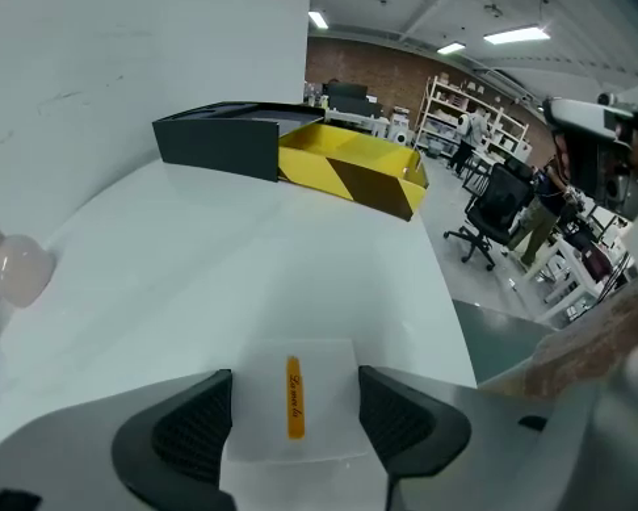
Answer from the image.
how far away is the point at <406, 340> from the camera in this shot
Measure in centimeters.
14
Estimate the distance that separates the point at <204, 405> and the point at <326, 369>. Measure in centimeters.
6
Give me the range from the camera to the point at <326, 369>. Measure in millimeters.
94
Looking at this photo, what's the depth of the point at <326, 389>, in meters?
0.09
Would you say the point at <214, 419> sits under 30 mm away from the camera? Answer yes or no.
no
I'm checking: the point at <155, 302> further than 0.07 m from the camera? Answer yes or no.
yes
